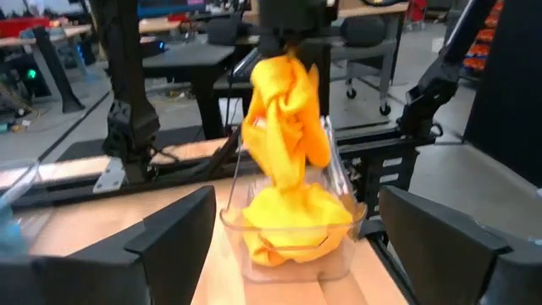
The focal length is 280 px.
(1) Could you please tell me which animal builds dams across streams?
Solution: The beaver
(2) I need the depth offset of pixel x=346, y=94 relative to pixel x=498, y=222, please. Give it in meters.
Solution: 1.81
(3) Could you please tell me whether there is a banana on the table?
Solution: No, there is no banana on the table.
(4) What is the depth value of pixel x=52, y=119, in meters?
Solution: 3.28
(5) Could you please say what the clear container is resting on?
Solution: On the table
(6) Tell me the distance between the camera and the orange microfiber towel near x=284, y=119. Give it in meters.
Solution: 0.31
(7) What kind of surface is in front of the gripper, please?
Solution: It is a light wooden tabletop.
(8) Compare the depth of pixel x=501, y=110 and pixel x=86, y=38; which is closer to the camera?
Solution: pixel x=501, y=110
